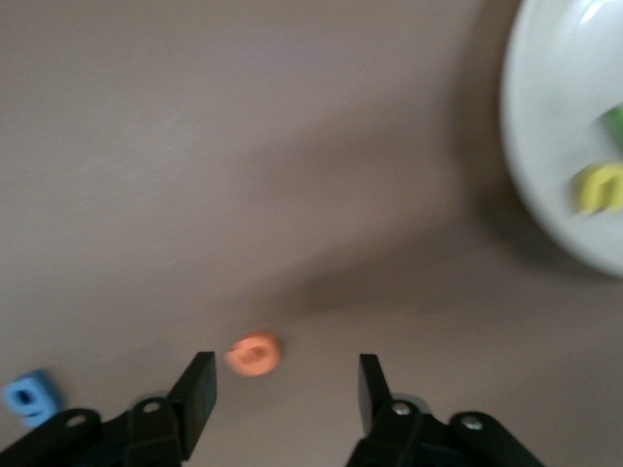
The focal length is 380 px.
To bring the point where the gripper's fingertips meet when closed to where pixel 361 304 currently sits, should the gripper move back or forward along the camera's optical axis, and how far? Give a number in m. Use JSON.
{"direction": "forward", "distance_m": 0.058}

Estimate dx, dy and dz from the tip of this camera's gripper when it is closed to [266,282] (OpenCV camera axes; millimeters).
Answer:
(-17, -32, 54)

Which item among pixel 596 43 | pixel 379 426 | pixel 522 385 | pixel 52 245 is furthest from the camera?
pixel 522 385

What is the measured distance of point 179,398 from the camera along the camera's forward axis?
121mm

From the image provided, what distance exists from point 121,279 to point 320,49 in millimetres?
168

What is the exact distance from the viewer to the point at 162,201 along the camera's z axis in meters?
0.20

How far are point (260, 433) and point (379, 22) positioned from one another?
0.825 ft

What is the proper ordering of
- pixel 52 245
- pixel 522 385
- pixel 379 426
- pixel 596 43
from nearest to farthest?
pixel 379 426
pixel 596 43
pixel 52 245
pixel 522 385

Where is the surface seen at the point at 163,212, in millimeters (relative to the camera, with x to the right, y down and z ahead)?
(-83, -12, 207)

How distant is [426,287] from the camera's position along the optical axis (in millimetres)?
219

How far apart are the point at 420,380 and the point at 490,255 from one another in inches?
3.54

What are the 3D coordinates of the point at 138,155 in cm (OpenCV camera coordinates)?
(-9.3, -4.2, 19.8)

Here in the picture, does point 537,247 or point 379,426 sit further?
point 537,247

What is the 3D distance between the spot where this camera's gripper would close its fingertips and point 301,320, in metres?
0.06

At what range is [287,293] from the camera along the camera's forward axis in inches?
8.64

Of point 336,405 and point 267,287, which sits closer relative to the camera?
point 267,287

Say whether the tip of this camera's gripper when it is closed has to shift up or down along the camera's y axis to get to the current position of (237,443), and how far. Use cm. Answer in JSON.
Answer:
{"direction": "down", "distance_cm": 7.8}

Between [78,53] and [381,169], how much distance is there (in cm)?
16.4

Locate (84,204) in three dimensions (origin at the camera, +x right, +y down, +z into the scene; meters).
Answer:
(-0.126, -0.017, 0.205)

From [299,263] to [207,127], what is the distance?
8.8 cm

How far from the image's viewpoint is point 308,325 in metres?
0.23

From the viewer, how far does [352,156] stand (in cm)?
19.9

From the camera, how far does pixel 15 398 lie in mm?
227

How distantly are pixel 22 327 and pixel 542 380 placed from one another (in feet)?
1.06

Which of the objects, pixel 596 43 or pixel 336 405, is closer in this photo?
pixel 596 43

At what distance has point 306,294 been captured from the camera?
220 mm

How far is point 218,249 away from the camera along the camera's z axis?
212 mm
